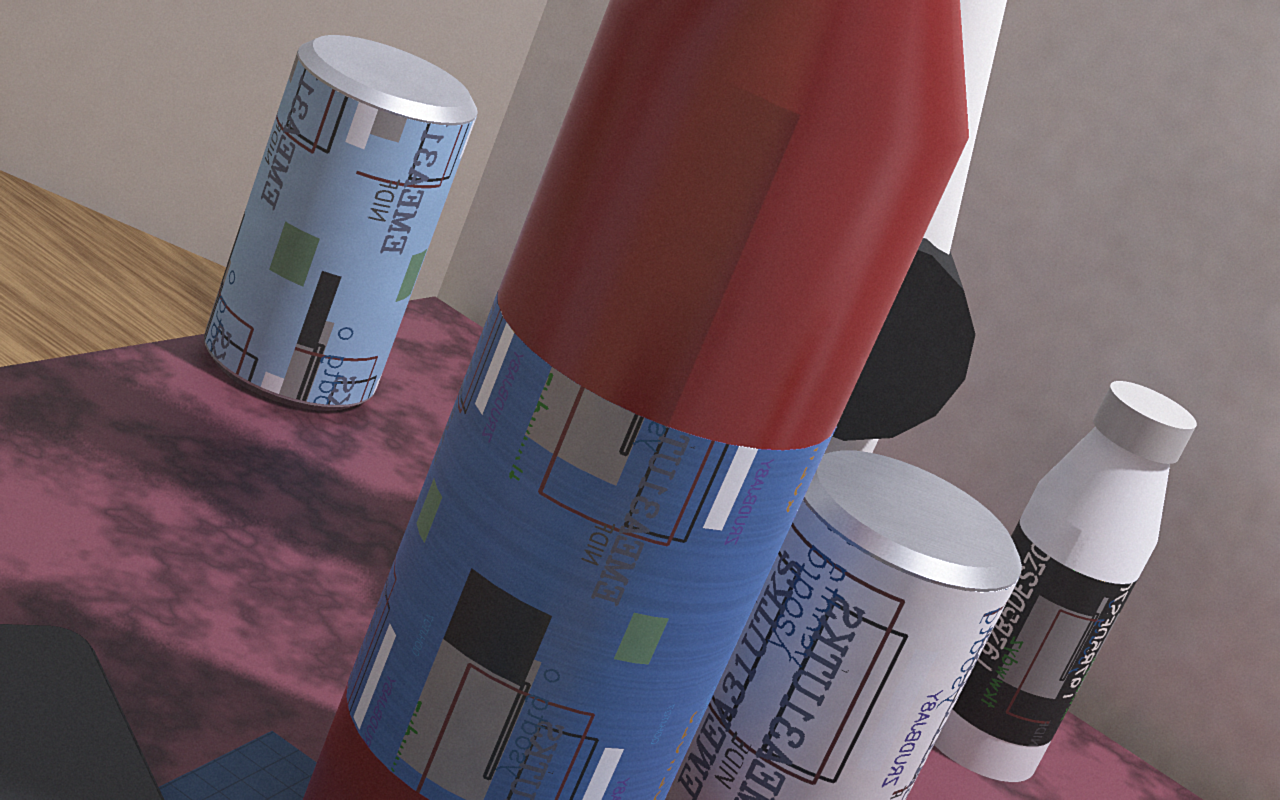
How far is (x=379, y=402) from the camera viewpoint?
82.6cm

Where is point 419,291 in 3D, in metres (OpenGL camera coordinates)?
(-0.316, 0.156, -3.175)

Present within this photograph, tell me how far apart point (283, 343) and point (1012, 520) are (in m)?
0.28

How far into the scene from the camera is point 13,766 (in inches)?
21.37

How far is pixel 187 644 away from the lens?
2.082 feet

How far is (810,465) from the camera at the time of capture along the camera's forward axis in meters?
0.52

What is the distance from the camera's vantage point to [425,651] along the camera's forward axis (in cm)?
53.3

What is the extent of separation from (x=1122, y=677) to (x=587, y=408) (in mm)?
388

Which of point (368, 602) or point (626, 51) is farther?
point (368, 602)

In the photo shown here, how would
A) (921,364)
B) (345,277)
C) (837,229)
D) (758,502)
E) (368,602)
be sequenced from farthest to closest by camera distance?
(345,277)
(368,602)
(921,364)
(758,502)
(837,229)

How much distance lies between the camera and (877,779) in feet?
1.96

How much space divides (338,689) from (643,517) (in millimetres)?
174

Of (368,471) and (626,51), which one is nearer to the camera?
(626,51)

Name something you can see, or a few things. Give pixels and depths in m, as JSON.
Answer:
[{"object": "bottle", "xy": [1068, 582], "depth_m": 0.715}]

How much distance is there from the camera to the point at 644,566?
510 millimetres

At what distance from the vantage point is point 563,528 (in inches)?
19.99

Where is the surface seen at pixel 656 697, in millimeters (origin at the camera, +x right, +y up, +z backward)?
(4, -71, -531)

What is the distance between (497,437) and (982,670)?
0.910ft
